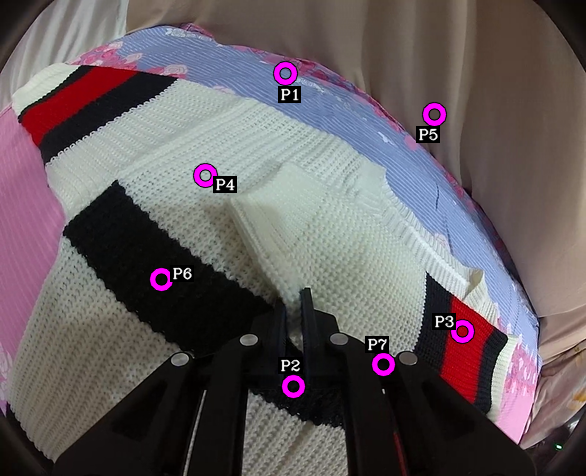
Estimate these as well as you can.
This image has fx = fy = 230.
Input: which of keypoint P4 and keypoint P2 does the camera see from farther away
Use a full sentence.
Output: Measured from the camera, the farther of keypoint P4 and keypoint P2 is keypoint P4.
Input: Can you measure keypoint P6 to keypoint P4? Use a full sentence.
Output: Measured point to point, keypoint P6 and keypoint P4 are 7.0 centimetres apart.
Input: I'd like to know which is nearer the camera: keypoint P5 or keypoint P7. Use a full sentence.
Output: Looking at keypoint P5 and keypoint P7, what sits nearer the lens is keypoint P7.
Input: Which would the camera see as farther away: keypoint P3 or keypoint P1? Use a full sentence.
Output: Of keypoint P3 and keypoint P1, the one with the larger depth is keypoint P1.
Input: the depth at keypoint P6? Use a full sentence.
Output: The camera sees keypoint P6 at a depth of 9.9 centimetres.
